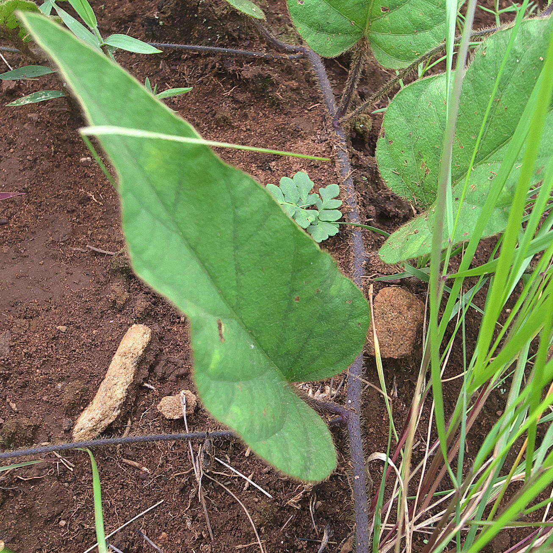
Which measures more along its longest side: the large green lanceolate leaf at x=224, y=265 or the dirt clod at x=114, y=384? The large green lanceolate leaf
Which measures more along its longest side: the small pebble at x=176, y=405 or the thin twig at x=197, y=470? The thin twig
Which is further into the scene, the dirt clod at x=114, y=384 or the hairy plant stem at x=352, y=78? The hairy plant stem
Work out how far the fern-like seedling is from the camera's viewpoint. Approx. 21.6 cm
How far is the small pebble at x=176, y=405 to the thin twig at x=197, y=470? Approx. 1.9 cm
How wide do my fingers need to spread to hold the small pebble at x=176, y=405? Approx. 0.7 cm
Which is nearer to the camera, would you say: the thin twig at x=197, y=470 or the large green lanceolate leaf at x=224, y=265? The large green lanceolate leaf
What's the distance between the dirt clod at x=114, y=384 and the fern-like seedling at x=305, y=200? Approx. 8.1 cm
